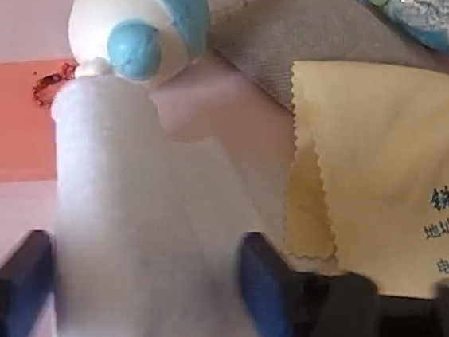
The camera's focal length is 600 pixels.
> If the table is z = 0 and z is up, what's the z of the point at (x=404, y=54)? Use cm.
Its height is 1.7 cm.
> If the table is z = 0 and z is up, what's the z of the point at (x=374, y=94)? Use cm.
It's 2.1 cm up.
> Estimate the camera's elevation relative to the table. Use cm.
The camera is at 15.5 cm.
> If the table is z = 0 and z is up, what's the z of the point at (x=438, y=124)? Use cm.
It's 1.8 cm up.
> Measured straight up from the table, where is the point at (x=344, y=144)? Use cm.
Its height is 1.8 cm.
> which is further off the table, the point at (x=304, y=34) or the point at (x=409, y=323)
It's the point at (x=409, y=323).
